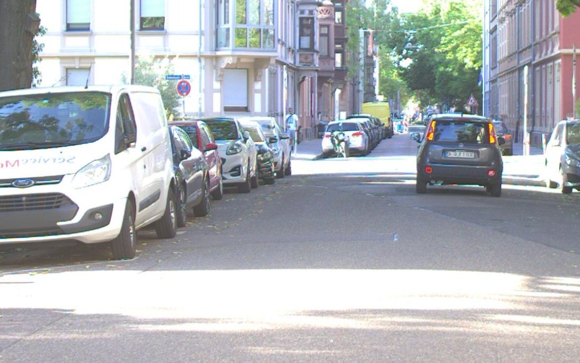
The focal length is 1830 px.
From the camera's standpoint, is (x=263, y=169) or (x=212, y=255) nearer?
(x=212, y=255)

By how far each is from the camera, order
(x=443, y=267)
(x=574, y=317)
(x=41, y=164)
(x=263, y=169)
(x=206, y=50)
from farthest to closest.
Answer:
(x=206, y=50)
(x=263, y=169)
(x=41, y=164)
(x=443, y=267)
(x=574, y=317)

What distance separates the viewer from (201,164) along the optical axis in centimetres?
2675

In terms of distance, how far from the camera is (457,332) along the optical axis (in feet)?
41.4

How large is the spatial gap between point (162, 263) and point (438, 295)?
492cm

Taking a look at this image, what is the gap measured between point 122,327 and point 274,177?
84.6 ft

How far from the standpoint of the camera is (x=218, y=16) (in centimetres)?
7504

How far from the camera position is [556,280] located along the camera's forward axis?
16.9m

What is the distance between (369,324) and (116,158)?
280 inches

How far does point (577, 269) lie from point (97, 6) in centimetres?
5973

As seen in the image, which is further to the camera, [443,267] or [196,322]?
[443,267]

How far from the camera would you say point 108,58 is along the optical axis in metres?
76.2

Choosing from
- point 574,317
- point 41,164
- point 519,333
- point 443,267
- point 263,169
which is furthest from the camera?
point 263,169

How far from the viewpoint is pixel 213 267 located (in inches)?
735

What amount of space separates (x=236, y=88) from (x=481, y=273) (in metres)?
58.3

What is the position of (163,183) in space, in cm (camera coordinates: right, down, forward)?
(-148, 3, 2146)

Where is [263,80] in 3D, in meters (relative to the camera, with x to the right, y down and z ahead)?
(-1.09, -4.20, 76.39)

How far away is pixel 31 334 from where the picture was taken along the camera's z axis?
42.8 feet

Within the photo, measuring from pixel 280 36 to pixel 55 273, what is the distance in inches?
2251

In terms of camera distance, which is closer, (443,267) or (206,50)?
(443,267)

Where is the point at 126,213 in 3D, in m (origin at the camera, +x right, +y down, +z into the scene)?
(-1.75, 0.34, 19.68)

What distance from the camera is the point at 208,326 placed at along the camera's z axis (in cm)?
1315

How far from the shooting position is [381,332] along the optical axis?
12.7 m
